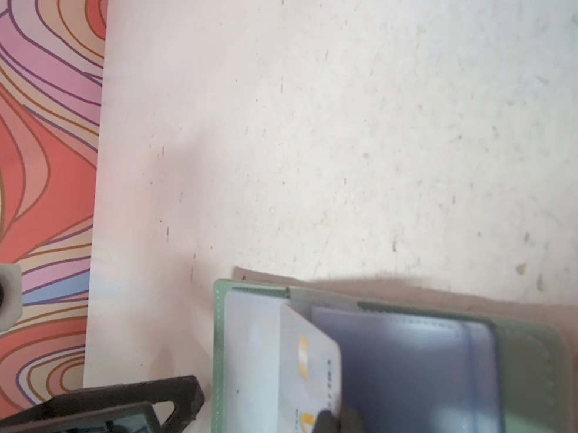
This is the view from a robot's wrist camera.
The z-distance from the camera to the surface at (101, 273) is 501 mm.
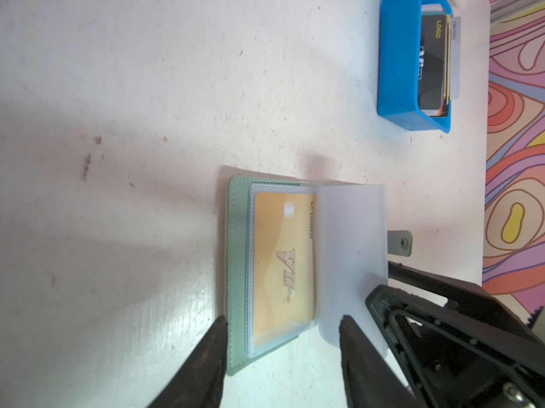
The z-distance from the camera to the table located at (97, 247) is 100 mm.
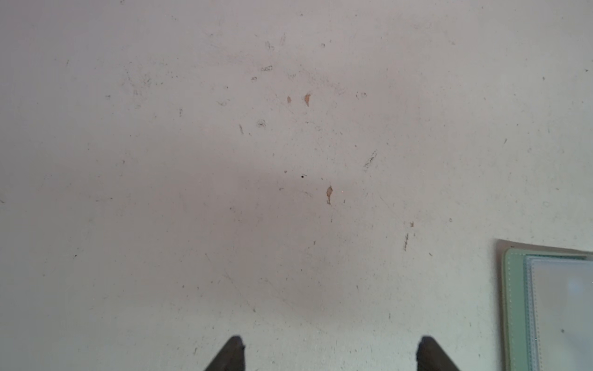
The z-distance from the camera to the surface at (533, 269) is 175 mm.
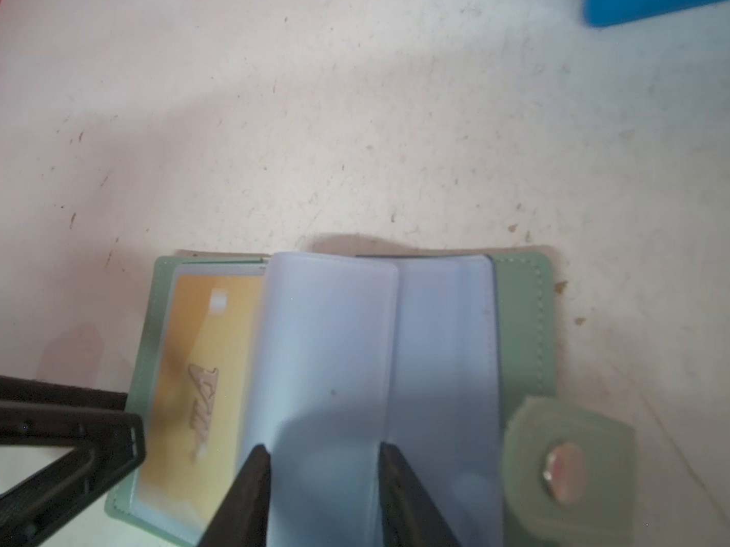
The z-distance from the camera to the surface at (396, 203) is 125 mm.
